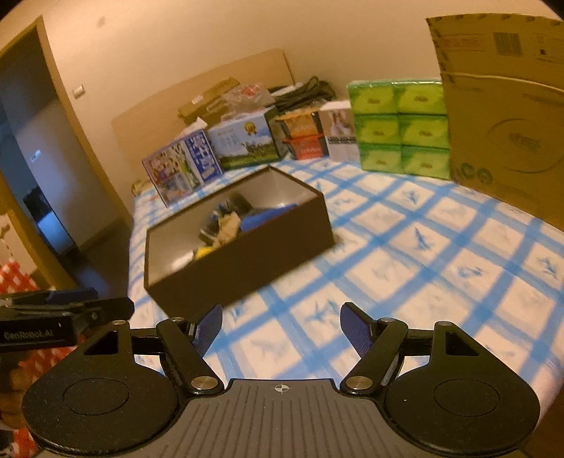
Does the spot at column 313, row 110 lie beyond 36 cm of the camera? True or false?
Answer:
True.
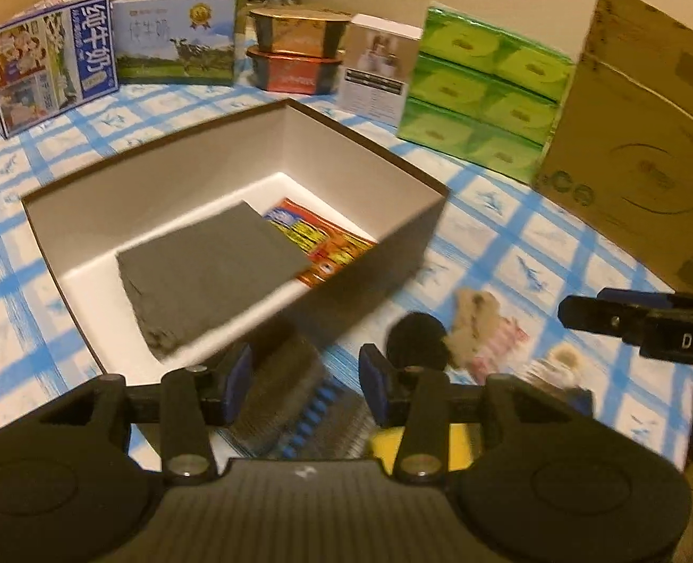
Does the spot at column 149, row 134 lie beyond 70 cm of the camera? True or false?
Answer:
False.
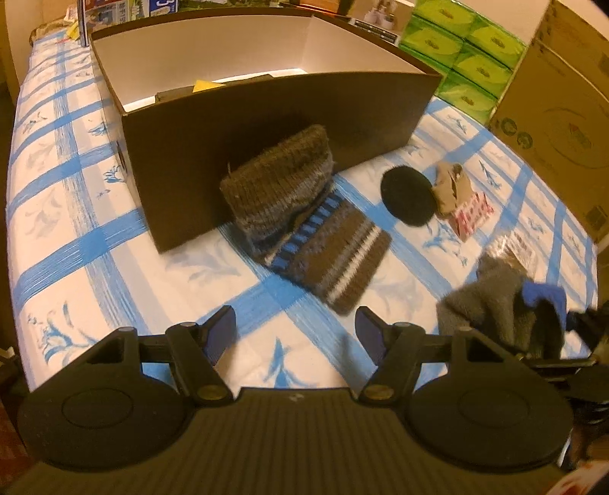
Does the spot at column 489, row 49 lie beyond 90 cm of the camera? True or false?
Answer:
False.
